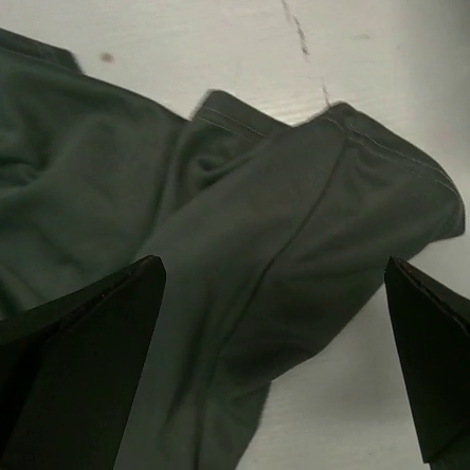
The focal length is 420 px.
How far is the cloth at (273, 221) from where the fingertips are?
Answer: It's 65 mm.
